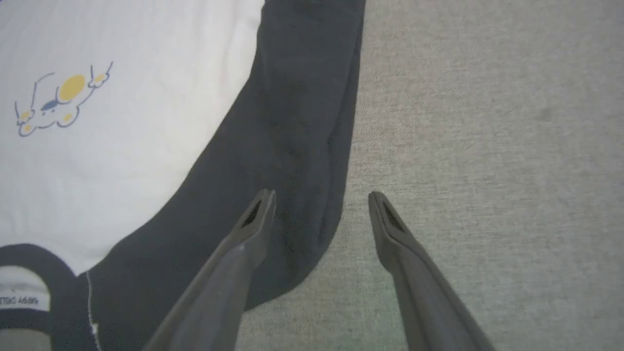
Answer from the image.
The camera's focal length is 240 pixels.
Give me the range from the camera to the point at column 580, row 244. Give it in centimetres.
Approximately 10.5 centimetres.
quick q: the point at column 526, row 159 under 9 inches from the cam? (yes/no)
yes
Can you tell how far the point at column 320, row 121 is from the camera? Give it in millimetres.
About 133 millimetres.
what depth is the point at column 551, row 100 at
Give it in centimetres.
Around 12.9 centimetres.
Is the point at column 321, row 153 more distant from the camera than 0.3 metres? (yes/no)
no
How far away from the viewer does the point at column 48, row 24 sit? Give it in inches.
Roughly 8.5 inches.
